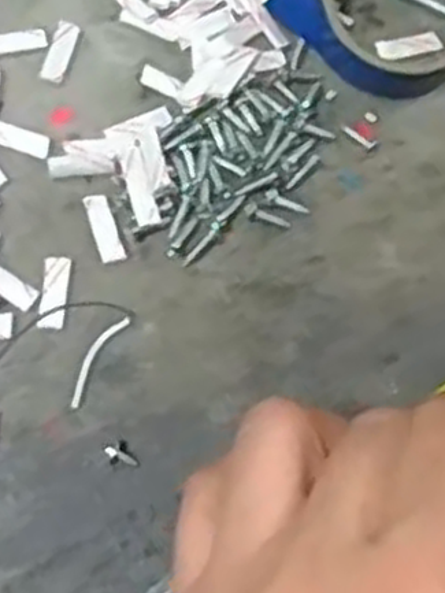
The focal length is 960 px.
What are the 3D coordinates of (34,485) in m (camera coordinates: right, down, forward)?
(-0.050, 0.050, 0.264)

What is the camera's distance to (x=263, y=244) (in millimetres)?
289

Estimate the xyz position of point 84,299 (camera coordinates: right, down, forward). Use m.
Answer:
(-0.040, 0.001, 0.278)

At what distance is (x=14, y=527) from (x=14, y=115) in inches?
4.77

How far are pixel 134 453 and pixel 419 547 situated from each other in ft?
0.37

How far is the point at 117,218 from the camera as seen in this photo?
28.5 cm

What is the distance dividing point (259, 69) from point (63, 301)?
97 mm

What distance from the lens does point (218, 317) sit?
28.2 centimetres

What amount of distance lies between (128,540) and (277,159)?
118 millimetres

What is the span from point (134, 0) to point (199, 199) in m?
0.07

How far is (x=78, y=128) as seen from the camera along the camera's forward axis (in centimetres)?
29.4

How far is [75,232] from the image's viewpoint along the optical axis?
28.4 centimetres

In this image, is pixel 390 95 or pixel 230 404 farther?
pixel 390 95

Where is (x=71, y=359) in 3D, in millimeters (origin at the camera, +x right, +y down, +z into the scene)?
(-43, 18, 274)

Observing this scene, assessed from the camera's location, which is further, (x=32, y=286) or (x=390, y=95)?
(x=390, y=95)

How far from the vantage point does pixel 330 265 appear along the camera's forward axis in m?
0.29

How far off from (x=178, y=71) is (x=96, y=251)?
6.5 centimetres

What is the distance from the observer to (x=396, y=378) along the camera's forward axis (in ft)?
0.93

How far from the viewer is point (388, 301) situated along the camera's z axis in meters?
0.29

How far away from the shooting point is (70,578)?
0.26 m
